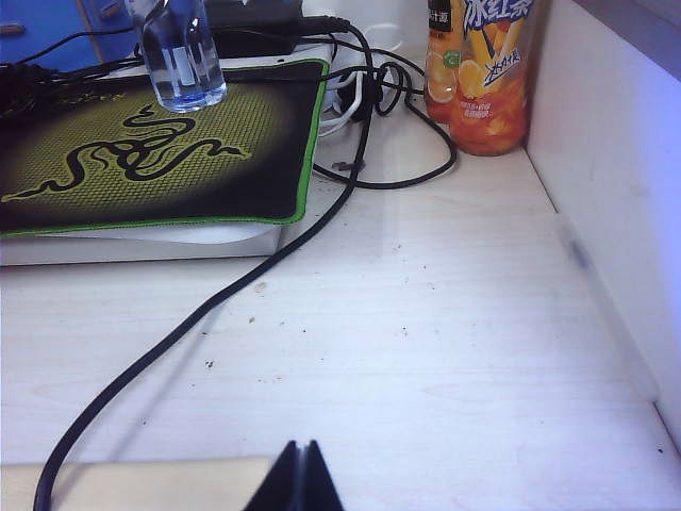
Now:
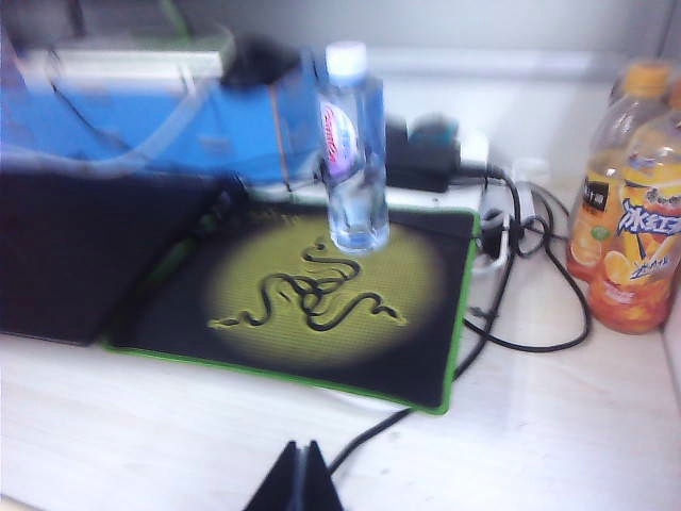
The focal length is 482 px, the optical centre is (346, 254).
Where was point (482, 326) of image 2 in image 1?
[348, 175]
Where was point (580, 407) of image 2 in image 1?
[455, 220]
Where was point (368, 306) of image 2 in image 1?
[206, 150]
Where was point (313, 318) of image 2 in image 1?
[137, 172]
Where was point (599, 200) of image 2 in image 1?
[444, 20]
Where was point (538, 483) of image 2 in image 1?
[420, 291]
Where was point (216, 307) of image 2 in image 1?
[12, 183]
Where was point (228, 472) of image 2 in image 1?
[52, 365]
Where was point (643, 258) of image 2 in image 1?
[492, 56]
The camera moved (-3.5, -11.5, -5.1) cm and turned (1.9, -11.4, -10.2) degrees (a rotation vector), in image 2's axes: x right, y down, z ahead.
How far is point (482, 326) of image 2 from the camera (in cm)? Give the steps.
In image 1: (348, 175)
Lens distortion: small
With the camera's turn undone = (348, 175) rotated by (-1.9, 11.4, 10.2) degrees = (457, 200)
Shift in y = 200 - 326 = -126 px
Pixels from centre = 200 - 254 = -54 px
Depth = (focal length · move down - pixels from centre · move ahead) / shift = (482 · (-11.5) - (-54) · (-5.1)) / (-126) = (-5543 - 275.4) / (-126) = -5818.4 / (-126) = 46.2 cm
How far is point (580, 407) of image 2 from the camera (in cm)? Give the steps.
In image 1: (455, 220)
Lens distortion: small
With the camera's turn undone = (455, 220) rotated by (-1.9, 11.4, 10.2) degrees = (565, 264)
Shift in y = 264 - 407 = -143 px
Pixels from centre = 264 - 254 = 10 px
Depth = (focal length · move down - pixels from centre · move ahead) / shift = (482 · (-11.5) - 10 · (-5.1)) / (-143) = (-5543 - (-51)) / (-143) = -5492 / (-143) = 38.4 cm
